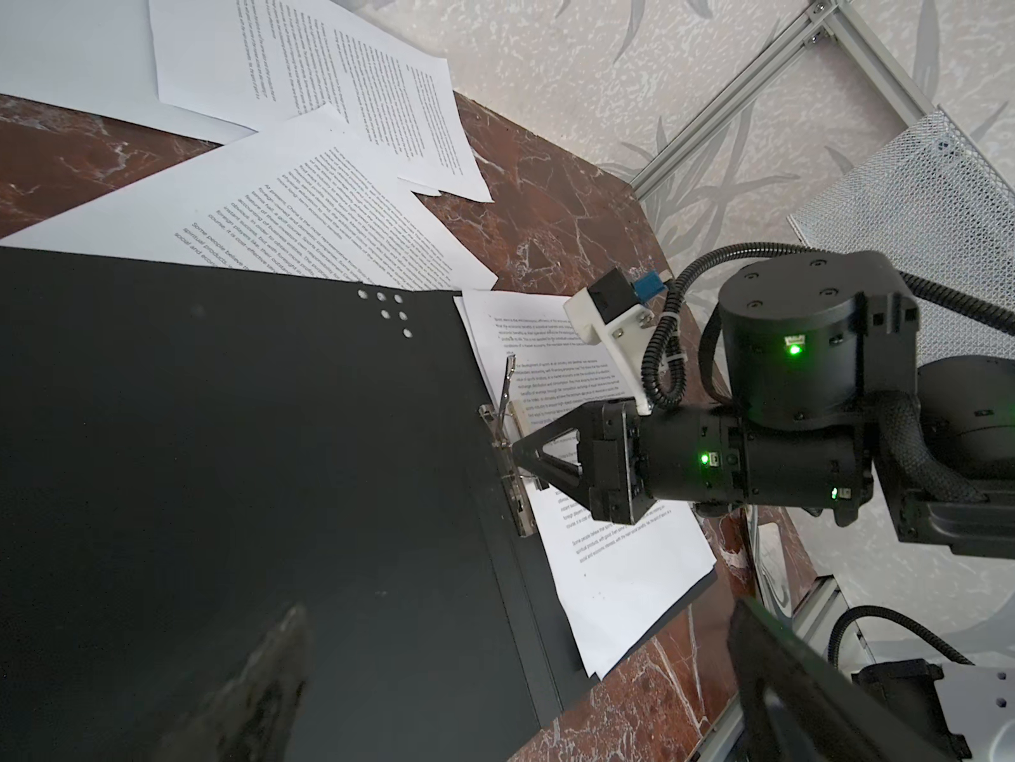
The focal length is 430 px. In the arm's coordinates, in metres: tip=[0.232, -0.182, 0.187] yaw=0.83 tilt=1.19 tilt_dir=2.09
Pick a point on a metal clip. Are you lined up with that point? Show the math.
Metal clip: pixel (496, 419)
Where the gripper would land, going straight down: (291, 671)
Error right in the image ≈ 0.111 m
Error up in the image ≈ 0.166 m
Image right, in the arm's axes = (cos(yaw), sin(yaw)) = (cos(0.83), sin(0.83)) = (0.675, 0.738)
Image up, in the arm's axes = (-sin(yaw), cos(yaw)) = (-0.738, 0.675)
Move = error right * image right + error up * image up = 0.111 * (0.675, 0.738) + 0.166 * (-0.738, 0.675) = (-0.048, 0.194) m
New position = tip + move = (0.232, -0.182) + (-0.048, 0.194) = (0.184, 0.012) m
Distance to move = sqrt((-0.048)^2 + 0.194^2) = 0.200 m
Lined up (within 0.02 m)? 0.200 >= 0.02, so no
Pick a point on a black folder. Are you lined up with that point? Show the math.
Black folder: pixel (238, 564)
Where the gripper would land, going straight down: (291, 671)
Error right in the image ≈ -0.037 m
Error up in the image ≈ 0.041 m
Image right, in the arm's axes = (cos(yaw), sin(yaw)) = (cos(0.83), sin(0.83)) = (0.675, 0.738)
Image up, in the arm's axes = (-sin(yaw), cos(yaw)) = (-0.738, 0.675)
Move = error right * image right + error up * image up = -0.037 * (0.675, 0.738) + 0.041 * (-0.738, 0.675) = (-0.055, 0.000) m
New position = tip + move = (0.232, -0.182) + (-0.055, 0.000) = (0.177, -0.182) m
Distance to move = sqrt((-0.055)^2 + 0.000^2) = 0.055 m
Lined up (within 0.02 m)? 0.055 >= 0.02, so no
